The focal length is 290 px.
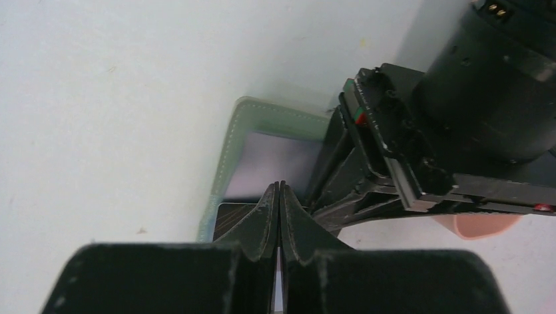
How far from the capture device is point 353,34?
0.560 ft

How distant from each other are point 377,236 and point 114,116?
212 millimetres

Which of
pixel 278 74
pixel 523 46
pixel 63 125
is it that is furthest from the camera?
pixel 278 74

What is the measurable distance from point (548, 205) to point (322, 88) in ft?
0.40

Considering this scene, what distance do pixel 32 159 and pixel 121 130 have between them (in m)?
0.04

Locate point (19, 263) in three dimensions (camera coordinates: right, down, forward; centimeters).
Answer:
(-12.9, 5.3, 14.4)

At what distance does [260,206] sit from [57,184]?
0.341 ft

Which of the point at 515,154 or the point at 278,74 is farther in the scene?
the point at 278,74

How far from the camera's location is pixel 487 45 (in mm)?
95

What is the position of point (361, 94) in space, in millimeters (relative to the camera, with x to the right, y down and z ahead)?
(38, -29, 130)

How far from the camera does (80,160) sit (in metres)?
0.14

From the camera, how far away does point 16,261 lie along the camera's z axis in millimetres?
143

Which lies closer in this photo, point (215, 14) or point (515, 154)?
point (515, 154)

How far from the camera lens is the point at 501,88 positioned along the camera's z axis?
0.10 m

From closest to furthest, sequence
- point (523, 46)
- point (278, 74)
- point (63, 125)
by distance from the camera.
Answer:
point (523, 46)
point (63, 125)
point (278, 74)

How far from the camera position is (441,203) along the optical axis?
5.65 inches

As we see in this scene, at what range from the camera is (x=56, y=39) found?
0.12 m

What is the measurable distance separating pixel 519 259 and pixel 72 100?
1.655 ft

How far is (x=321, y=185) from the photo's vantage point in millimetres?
162

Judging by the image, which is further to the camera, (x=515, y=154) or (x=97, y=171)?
(x=97, y=171)

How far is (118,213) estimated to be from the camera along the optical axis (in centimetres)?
15.4

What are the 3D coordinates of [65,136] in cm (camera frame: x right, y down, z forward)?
(-9.8, -1.0, 13.3)

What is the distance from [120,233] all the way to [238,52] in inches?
4.60
